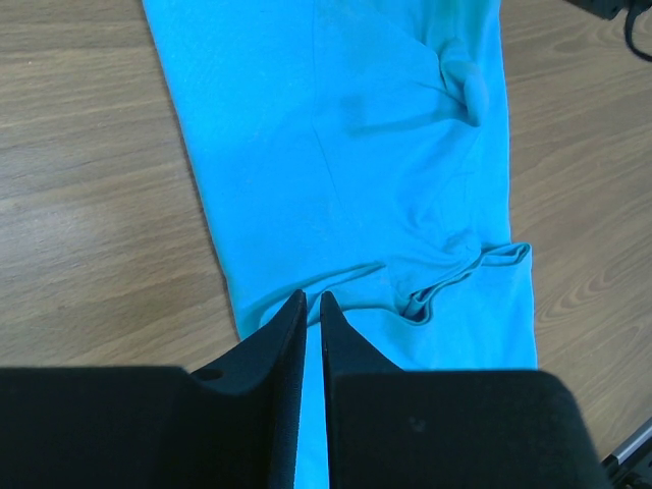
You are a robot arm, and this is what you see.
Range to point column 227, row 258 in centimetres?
The camera is 20.8 cm from point column 227, row 258.
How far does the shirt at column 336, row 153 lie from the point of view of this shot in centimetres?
Maybe 23.1 cm.
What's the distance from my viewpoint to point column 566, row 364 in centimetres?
Roughly 36.0 cm from the viewpoint.
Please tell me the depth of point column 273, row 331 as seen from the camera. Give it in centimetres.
10.2 cm or so.
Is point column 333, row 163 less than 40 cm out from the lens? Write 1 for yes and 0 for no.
1
